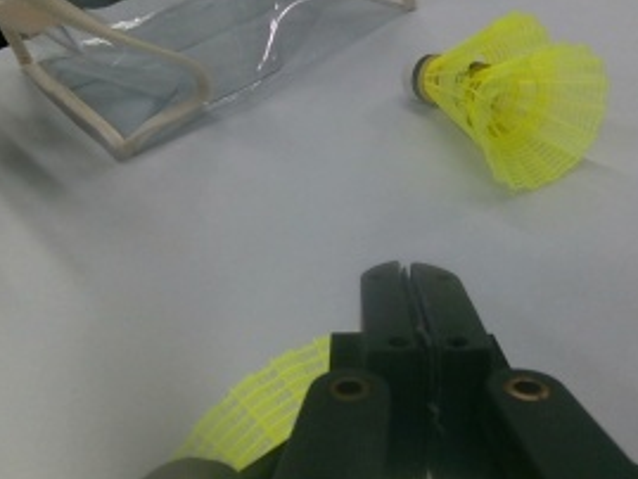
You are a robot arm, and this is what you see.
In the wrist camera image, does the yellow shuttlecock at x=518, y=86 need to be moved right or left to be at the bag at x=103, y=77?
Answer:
left
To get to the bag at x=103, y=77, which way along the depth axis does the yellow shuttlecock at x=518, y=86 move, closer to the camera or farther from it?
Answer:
farther
